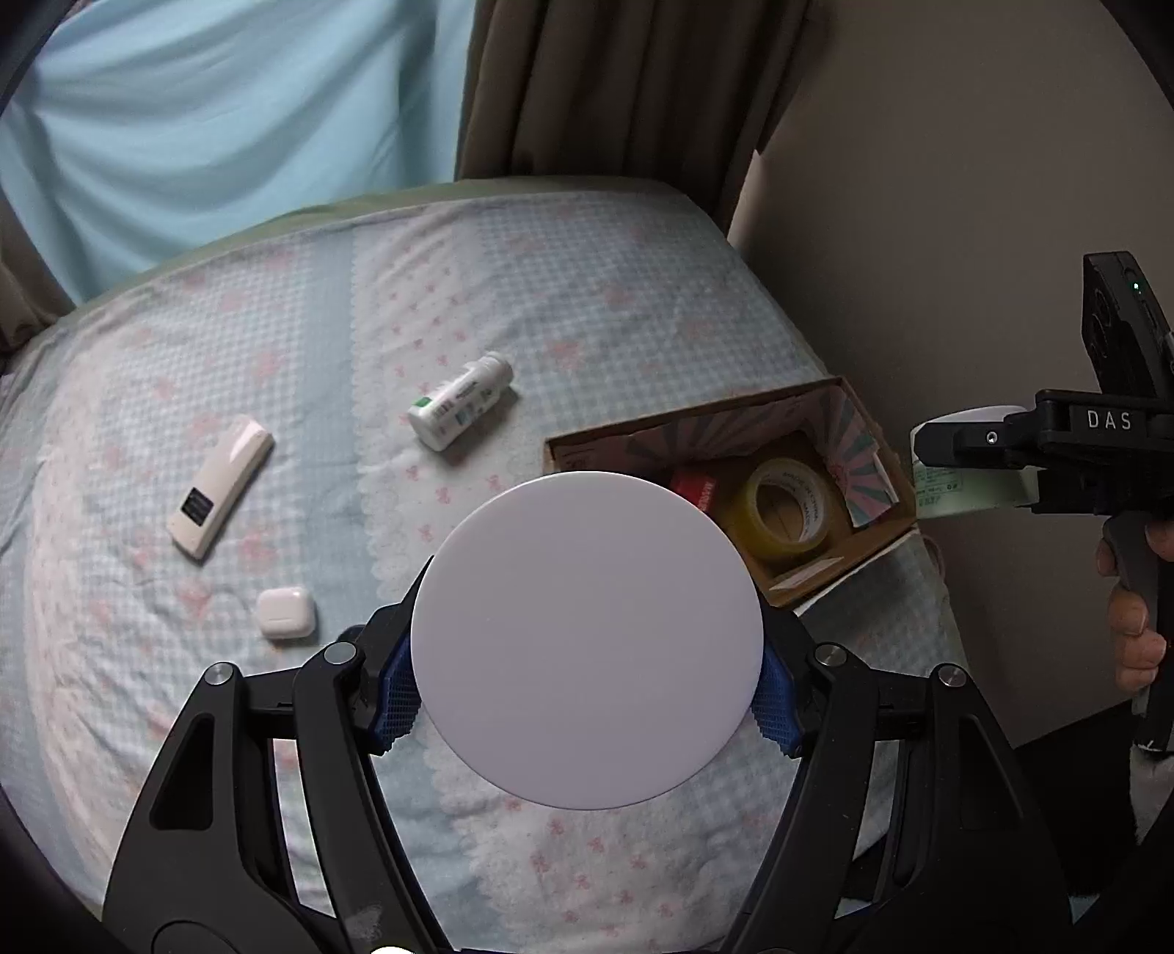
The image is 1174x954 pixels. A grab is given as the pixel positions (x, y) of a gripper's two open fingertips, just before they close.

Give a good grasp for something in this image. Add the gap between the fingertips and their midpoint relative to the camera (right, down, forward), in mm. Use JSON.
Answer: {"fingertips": [[280, 577], [293, 652]], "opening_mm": 69, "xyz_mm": [-263, 144, 310]}

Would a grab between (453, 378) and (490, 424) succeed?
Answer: Yes

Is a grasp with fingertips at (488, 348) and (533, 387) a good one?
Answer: No

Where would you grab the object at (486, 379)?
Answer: [[457, 368], [511, 416]]

